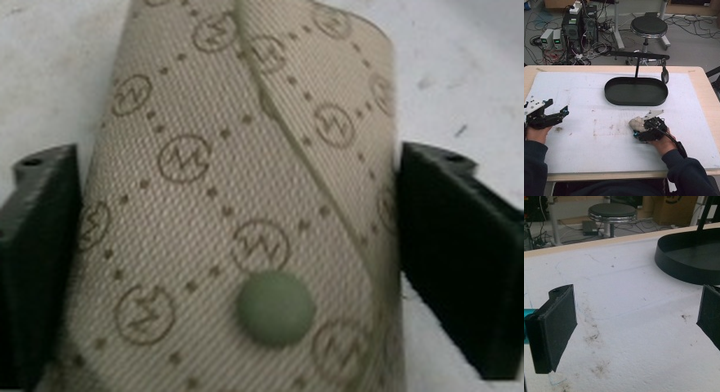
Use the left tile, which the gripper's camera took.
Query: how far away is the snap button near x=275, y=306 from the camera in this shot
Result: 0.072 m.
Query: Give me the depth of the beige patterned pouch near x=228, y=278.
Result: 0.075 m.
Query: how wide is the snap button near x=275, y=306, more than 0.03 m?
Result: Nope.
